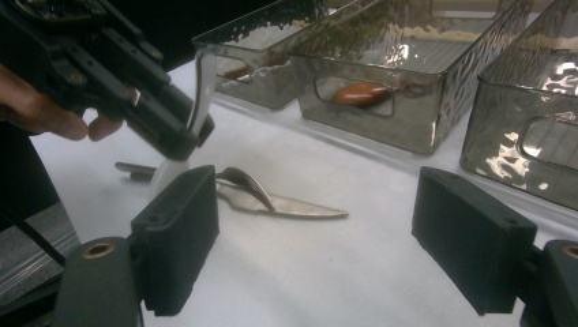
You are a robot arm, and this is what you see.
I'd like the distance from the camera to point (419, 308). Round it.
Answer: 7 inches
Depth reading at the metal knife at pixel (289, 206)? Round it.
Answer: 9 inches
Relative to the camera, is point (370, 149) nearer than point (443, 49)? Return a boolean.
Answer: True
